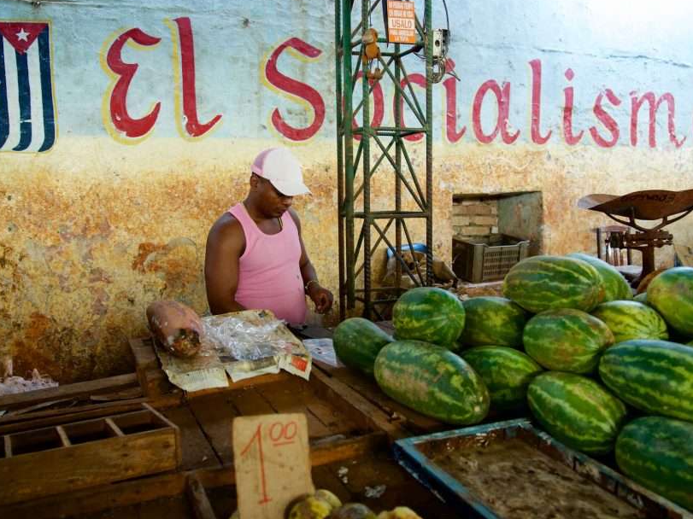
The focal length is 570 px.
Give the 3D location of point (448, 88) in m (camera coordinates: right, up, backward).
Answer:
(1.16, 1.95, -6.48)

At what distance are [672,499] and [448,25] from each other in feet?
19.8

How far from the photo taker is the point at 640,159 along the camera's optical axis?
7.82 meters

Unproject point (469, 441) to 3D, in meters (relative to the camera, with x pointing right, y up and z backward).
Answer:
(0.35, -0.51, -1.62)

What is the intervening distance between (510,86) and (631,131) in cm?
210

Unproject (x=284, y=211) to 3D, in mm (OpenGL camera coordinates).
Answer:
(-388, 304, -3568)

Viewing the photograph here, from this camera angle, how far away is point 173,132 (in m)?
5.33

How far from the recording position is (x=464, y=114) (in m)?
6.61

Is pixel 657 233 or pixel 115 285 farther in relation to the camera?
pixel 115 285

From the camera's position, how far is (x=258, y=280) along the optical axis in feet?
12.0

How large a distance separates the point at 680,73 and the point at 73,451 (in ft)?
29.7

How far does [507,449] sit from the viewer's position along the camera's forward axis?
5.38 feet

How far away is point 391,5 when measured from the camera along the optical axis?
4.71 metres

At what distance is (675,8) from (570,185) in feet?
10.0

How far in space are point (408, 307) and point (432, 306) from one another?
0.10m

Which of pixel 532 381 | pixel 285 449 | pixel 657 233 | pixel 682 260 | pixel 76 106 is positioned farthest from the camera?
pixel 682 260

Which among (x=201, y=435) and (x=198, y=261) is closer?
(x=201, y=435)

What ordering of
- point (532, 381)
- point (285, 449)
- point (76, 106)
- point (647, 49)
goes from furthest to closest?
point (647, 49), point (76, 106), point (532, 381), point (285, 449)

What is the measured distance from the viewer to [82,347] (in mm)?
5194

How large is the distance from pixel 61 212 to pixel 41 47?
143 centimetres

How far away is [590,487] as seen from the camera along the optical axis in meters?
1.45

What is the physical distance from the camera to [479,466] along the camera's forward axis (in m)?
1.55

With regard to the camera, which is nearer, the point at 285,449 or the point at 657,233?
the point at 285,449
